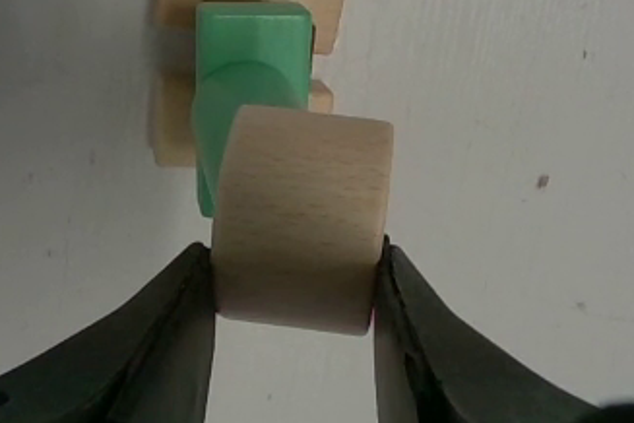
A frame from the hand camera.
Counting pixel rows from the top of the image, which of the mint green block located at column 253, row 61 or the pale rounded block located at column 303, row 177 has the higher row index?
The pale rounded block.
Which is safer from a crop that removes the top part of the photo, the pale rounded block located at column 303, row 177 or the mint green block located at column 253, row 61?
The pale rounded block.
